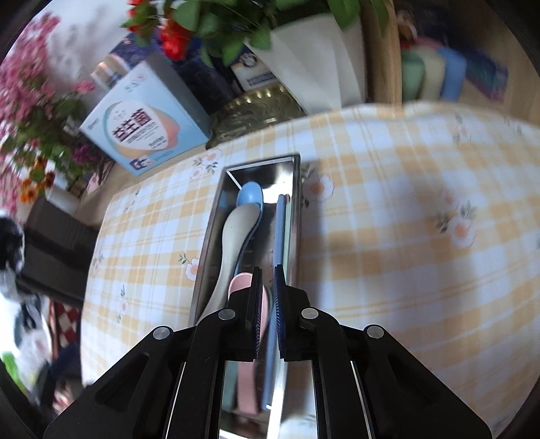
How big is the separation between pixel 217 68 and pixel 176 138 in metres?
0.197

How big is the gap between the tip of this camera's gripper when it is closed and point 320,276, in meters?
0.079

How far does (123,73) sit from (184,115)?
242 mm

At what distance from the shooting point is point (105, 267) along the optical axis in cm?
33.6

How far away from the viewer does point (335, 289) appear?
17.8 centimetres

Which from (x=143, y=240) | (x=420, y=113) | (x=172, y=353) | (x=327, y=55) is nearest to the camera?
(x=172, y=353)

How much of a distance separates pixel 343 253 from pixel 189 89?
0.479m

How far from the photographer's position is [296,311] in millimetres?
84

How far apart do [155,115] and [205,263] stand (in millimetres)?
345

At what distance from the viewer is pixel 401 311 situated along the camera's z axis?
14.5cm

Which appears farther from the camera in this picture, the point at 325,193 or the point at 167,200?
the point at 167,200

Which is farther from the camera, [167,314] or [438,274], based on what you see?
[167,314]

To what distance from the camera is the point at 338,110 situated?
268mm

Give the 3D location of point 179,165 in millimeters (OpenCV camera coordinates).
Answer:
(-170, -115, 373)

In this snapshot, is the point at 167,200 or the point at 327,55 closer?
the point at 327,55

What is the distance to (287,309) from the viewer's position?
83 millimetres

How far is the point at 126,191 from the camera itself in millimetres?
435

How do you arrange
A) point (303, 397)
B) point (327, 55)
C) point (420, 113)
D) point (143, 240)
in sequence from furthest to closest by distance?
point (143, 240), point (420, 113), point (327, 55), point (303, 397)

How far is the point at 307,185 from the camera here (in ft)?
0.790

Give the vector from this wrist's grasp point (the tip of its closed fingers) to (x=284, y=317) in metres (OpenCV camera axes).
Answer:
(0.006, 0.001, -0.050)

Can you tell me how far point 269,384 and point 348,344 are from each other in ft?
0.372

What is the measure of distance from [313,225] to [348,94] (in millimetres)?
205

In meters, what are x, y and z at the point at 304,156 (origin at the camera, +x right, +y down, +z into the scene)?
(0.050, -0.090, 0.263)

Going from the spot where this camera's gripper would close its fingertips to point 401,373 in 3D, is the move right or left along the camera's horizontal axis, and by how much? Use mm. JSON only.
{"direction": "right", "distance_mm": 44}

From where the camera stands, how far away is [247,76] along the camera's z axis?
0.437m

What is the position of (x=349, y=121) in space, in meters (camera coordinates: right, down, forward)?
(0.117, -0.145, 0.251)

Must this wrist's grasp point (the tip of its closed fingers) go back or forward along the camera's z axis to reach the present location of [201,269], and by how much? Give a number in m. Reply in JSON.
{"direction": "forward", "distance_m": 0.063}
